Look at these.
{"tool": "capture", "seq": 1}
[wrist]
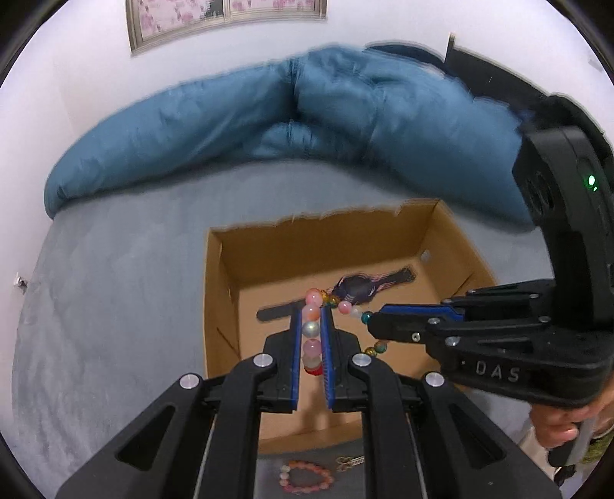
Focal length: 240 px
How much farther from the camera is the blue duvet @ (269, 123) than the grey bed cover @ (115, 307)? 21.1 cm.
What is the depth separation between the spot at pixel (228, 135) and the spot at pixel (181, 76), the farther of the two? 56.8 cm.
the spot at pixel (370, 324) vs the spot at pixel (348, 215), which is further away The spot at pixel (348, 215).
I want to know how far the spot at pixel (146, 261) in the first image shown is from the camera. 34.7 cm.
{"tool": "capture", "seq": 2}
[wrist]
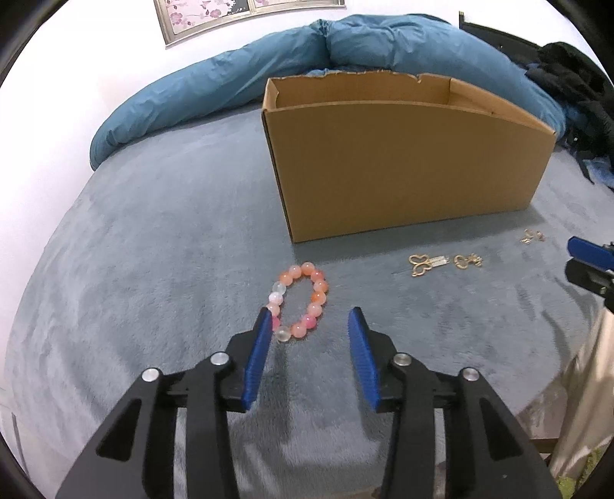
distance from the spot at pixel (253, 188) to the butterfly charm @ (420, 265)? 19.8 cm.
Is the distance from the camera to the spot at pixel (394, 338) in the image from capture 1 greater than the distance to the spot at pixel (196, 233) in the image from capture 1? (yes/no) No.
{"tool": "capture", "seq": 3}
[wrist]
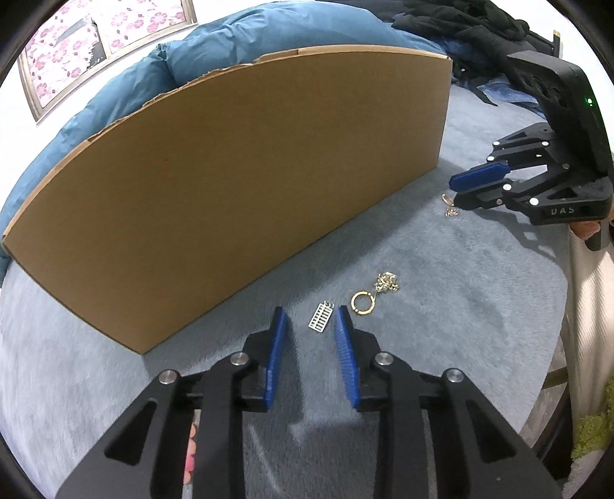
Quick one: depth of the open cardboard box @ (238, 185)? 9.1 cm.
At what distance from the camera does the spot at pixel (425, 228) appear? 14.7 cm.
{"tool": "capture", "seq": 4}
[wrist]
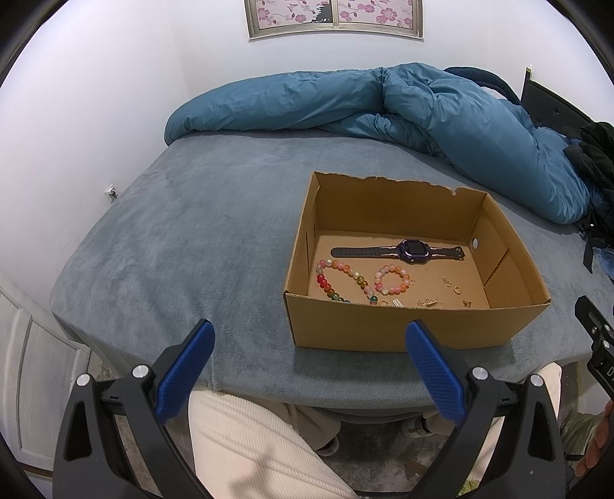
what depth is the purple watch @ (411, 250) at 35.0 cm.
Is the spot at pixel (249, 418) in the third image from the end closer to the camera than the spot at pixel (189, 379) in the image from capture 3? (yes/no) No.
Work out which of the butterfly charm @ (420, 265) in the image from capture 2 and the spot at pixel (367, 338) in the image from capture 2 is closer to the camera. The spot at pixel (367, 338) in the image from capture 2.
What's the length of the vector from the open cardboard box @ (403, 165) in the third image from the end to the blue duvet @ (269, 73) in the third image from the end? 55.9 cm.
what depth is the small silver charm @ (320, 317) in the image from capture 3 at 12.0 cm.
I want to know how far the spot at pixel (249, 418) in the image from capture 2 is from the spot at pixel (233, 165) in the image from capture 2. 31.3 cm.
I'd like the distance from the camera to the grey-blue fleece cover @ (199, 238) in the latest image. 40.4 cm.
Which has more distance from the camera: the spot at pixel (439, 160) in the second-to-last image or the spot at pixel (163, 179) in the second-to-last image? The spot at pixel (439, 160) in the second-to-last image.
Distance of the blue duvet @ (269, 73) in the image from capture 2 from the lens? 47.6 cm.
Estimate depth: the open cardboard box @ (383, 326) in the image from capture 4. 20.5 cm.
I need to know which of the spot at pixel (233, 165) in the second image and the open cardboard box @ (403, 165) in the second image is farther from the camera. The spot at pixel (233, 165) in the second image.
